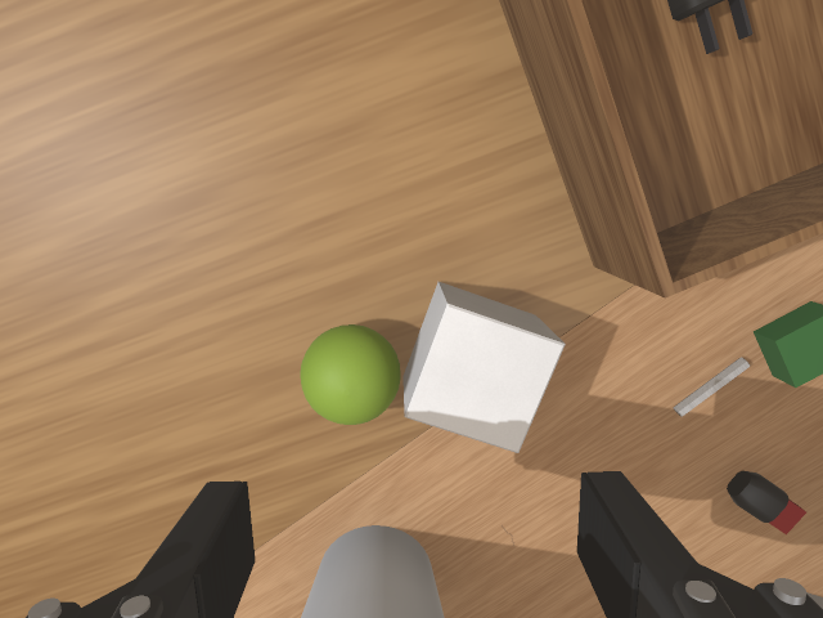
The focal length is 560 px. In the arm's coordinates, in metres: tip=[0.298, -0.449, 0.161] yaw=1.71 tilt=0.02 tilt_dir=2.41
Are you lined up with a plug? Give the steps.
Plug: at (764, 501)
Going straight down, the gripper lands at: (409, 413)
Offset right in the picture ≈ 0.158 m
Offset up in the picture ≈ -0.063 m
Picture right, in the arm's axes = (cos(yaw), sin(yaw)) = (cos(1.71), sin(1.71)) = (-0.139, 0.990)
Picture up, in the arm's axes = (-sin(yaw), cos(yaw)) = (-0.990, -0.139)
Move = offset right × picture right + offset up × picture up = 0.158 × (-0.139, 0.990) + (-0.063) × (-0.990, -0.139) = (0.040, 0.165) m
New position = tip + move = (0.298, -0.449) + (0.040, 0.165) = (0.338, -0.284) m
Length of the move = √(0.040² + 0.165²) = 0.170 m
Lined up (within 0.02 m)? 0.170 ≥ 0.02, so no
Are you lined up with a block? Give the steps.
Block: at (794, 344)
Going straight down, the gripper lands at: (409, 413)
Offset right in the picture ≈ 0.160 m
Offset up in the picture ≈ 0.012 m
Picture right, in the arm's axes = (cos(yaw), sin(yaw)) = (cos(1.71), sin(1.71)) = (-0.139, 0.990)
Picture up, in the arm's axes = (-sin(yaw), cos(yaw)) = (-0.990, -0.139)
Move = offset right × picture right + offset up × picture up = 0.160 × (-0.139, 0.990) + 0.012 × (-0.990, -0.139) = (-0.034, 0.157) m
New position = tip + move = (0.298, -0.449) + (-0.034, 0.157) = (0.264, -0.292) m
Length of the move = √((-0.034)² + 0.157²) = 0.161 m
Lined up (within 0.02 m)? 0.161 ≥ 0.02, so no
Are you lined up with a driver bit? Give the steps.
Driver bit: at (711, 386)
Going straight down, the gripper lands at: (409, 413)
Offset right in the picture ≈ 0.133 m
Offset up in the picture ≈ -0.010 m (measured in the arm's xy plane; from this camera angle, the point appears above the landing spot)
Picture right, in the arm's axes = (cos(yaw), sin(yaw)) = (cos(1.71), sin(1.71)) = (-0.139, 0.990)
Picture up, in the arm's axes = (-sin(yaw), cos(yaw)) = (-0.990, -0.139)
Move = offset right × picture right + offset up × picture up = 0.133 × (-0.139, 0.990) + (-0.010) × (-0.990, -0.139) = (-0.009, 0.133) m
New position = tip + move = (0.298, -0.449) + (-0.009, 0.133) = (0.289, -0.316) m
Length of the move = √((-0.009)² + 0.133²) = 0.133 m
Lined up (within 0.02 m)? 0.133 ≥ 0.02, so no
